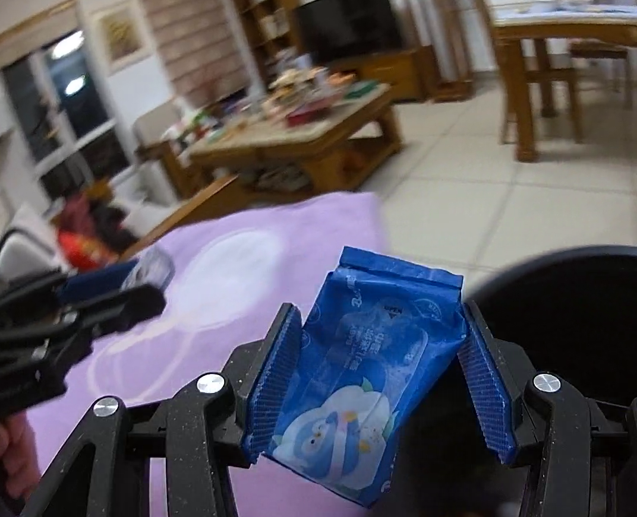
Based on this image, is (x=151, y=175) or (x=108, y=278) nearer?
(x=108, y=278)

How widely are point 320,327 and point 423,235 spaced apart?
57.52 inches

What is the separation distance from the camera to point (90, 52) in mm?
2653

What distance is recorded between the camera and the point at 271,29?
3523 millimetres

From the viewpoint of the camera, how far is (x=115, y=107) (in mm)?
2995

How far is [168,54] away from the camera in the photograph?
10.613 ft

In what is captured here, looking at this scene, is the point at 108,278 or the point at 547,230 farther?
the point at 547,230

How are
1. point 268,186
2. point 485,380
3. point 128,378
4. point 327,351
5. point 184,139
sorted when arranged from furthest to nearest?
point 184,139 > point 268,186 > point 128,378 > point 327,351 > point 485,380

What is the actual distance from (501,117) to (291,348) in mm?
2630

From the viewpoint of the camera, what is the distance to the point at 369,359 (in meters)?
0.131

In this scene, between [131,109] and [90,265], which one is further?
[131,109]

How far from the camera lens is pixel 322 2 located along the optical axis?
2.990 metres

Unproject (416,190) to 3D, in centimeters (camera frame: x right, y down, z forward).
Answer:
(49.6, -34.5, 181.7)

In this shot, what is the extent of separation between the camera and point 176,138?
2.915 metres

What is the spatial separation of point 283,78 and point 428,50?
1402 mm

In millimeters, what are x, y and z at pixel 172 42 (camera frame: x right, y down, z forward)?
(-1647, -2217, 3219)

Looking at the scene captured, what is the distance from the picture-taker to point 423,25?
8.770 feet

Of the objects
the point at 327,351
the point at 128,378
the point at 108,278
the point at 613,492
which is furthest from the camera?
the point at 128,378

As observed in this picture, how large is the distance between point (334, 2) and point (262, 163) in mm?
2138

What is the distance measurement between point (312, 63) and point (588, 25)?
3029 millimetres

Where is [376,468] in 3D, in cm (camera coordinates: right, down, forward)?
(1.7, 7.4, 11.3)

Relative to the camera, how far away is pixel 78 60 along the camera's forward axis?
2609 mm

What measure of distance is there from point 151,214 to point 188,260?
4.886 ft
